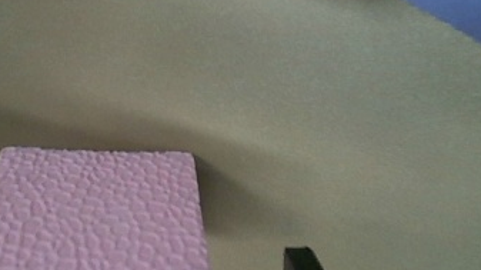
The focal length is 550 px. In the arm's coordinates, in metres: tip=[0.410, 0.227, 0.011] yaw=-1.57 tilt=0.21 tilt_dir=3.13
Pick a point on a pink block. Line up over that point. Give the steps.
Pink block: at (79, 269)
Where the gripper would land: (122, 256)
Offset right in the image ~ -0.008 m
Offset up in the image ~ 0.024 m, ignoring height (the point only appears below the landing spot because of the viewpoint)
Image right, in the arm's axes = (cos(yaw), sin(yaw)) = (cos(-1.57), sin(-1.57)) = (0.001, -1.000)
Image up, in the arm's axes = (-sin(yaw), cos(yaw)) = (1.000, 0.001)
Move = offset right * image right + offset up * image up = -0.008 * (0.001, -1.000) + 0.024 * (1.000, 0.001) = (0.024, 0.008) m
New position = tip + move = (0.410, 0.227) + (0.024, 0.008) = (0.434, 0.235) m
Length of the move = sqrt(0.024**2 + 0.008**2) = 0.025 m
Lined up to begin with (within 0.02 m)? 0.025 >= 0.02, so no
